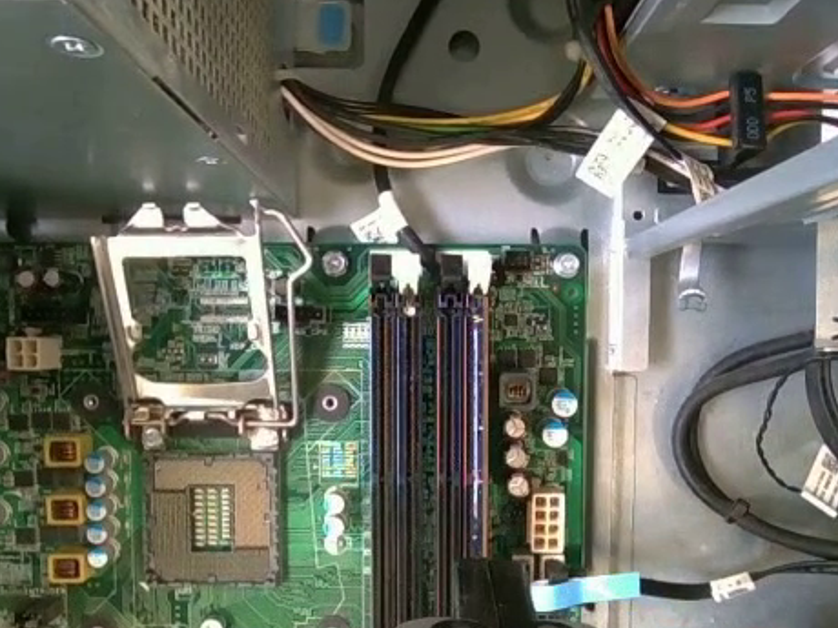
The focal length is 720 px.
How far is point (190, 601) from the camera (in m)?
0.230
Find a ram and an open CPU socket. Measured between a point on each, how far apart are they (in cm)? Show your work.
Ram: at (472, 419), depth: about 21.6 cm
Open CPU socket: at (210, 492), depth: about 22.6 cm
Offset across the image: about 8.5 cm
Depth offset = 22.6 - 21.6 = 1.0 cm
Distance = sqrt(offset across the image^2 + depth offset^2) = sqrt(8.5^2 + 1.0^2) = 8.6 cm
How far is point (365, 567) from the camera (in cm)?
23.1
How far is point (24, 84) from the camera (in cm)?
10.8
